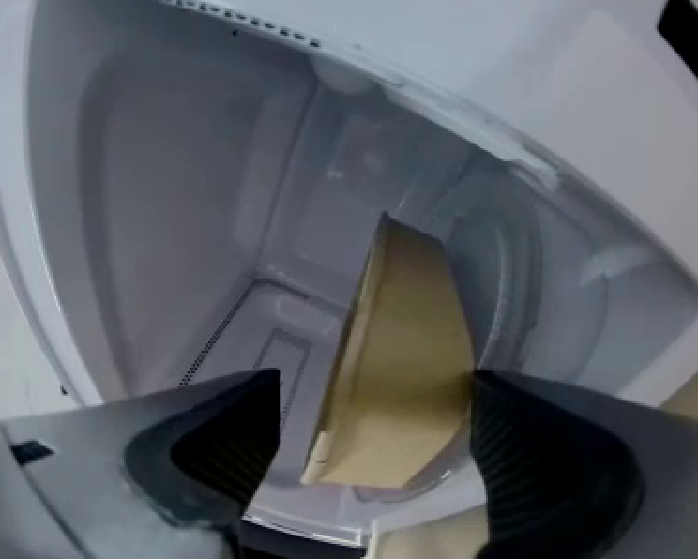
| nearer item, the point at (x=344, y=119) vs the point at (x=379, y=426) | The point at (x=379, y=426). |
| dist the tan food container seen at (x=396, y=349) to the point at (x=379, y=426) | 0.024 m. |
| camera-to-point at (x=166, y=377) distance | 0.223 m. |
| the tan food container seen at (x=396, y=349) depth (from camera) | 0.090 m. |
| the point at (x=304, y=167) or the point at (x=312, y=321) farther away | The point at (x=312, y=321). |
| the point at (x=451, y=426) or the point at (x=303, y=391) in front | The point at (x=451, y=426). |
